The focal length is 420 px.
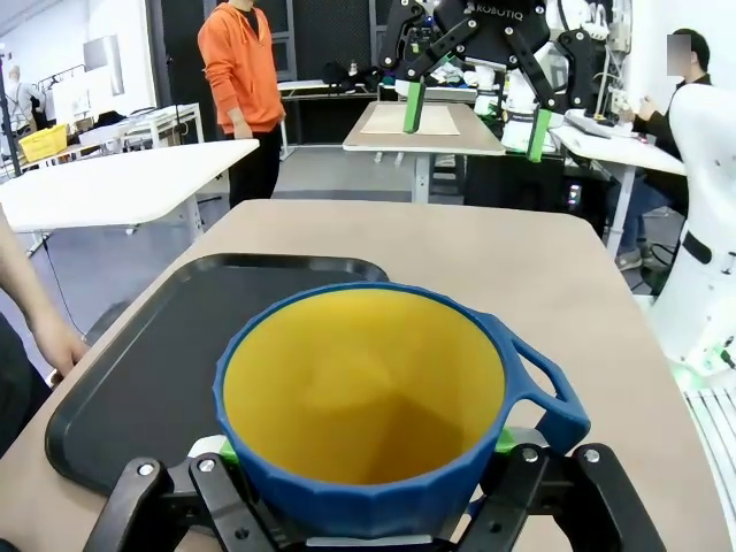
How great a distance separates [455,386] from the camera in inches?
5.01

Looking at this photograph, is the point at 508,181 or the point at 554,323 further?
the point at 508,181

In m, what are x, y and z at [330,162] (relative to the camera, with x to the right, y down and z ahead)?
(-0.347, -1.142, 3.830)

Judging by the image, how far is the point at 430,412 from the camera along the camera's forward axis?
0.138 meters

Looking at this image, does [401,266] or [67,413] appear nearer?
[67,413]

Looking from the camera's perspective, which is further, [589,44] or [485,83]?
[485,83]

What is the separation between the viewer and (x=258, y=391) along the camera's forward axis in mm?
121

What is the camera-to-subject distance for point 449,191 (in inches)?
121.21

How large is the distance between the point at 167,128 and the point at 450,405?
3723mm

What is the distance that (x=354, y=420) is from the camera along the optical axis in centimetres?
15.0

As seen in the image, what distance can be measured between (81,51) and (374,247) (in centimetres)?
580.5

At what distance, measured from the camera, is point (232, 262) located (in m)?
0.511

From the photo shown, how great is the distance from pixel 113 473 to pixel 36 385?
0.201 m

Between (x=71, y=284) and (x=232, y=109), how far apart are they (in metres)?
1.574

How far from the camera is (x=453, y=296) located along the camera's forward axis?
0.446 meters

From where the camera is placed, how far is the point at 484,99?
207.6cm

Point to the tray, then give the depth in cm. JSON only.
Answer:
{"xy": [162, 346], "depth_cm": 37.9}

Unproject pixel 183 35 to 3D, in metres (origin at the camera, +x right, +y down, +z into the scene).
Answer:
(-2.183, -2.946, 3.991)

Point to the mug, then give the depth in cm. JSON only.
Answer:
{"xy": [369, 403], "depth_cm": 14.8}
